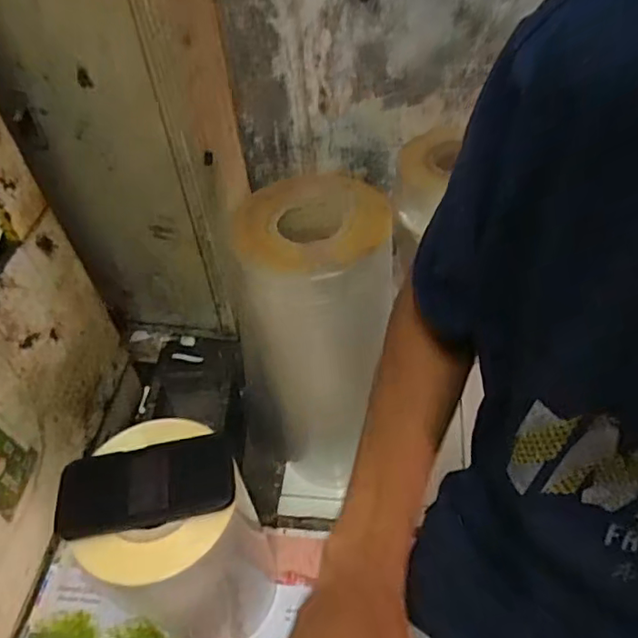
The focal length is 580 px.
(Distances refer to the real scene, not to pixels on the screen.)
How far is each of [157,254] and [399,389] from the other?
0.832 meters

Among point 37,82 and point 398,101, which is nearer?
point 37,82

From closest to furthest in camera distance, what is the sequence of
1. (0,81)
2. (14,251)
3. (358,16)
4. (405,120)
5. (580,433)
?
(580,433)
(14,251)
(0,81)
(358,16)
(405,120)

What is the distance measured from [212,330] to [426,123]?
1.967 feet

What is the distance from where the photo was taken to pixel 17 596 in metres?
0.774

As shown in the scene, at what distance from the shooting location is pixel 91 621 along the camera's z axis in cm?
77.6

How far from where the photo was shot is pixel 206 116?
0.947 metres

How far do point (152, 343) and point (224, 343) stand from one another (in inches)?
6.37

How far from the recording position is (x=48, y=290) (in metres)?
0.806

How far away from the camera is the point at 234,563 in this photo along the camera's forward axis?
0.729 metres

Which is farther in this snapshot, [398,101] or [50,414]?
[398,101]

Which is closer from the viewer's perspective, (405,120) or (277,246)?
(277,246)

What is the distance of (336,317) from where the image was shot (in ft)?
2.217

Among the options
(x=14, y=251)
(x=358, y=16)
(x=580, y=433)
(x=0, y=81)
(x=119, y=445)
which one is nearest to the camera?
(x=580, y=433)

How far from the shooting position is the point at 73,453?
0.890 meters

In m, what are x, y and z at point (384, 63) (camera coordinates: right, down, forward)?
(0.119, -0.462, 1.049)

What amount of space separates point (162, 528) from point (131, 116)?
73.2cm

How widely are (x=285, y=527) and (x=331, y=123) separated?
2.459 ft

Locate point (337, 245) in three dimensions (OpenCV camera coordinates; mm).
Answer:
(21, -83, 658)

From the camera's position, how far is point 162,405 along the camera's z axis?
1003 mm

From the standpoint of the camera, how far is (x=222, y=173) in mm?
1002

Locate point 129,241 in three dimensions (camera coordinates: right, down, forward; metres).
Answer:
(-0.348, -0.143, 1.066)

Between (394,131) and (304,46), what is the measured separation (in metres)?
0.233
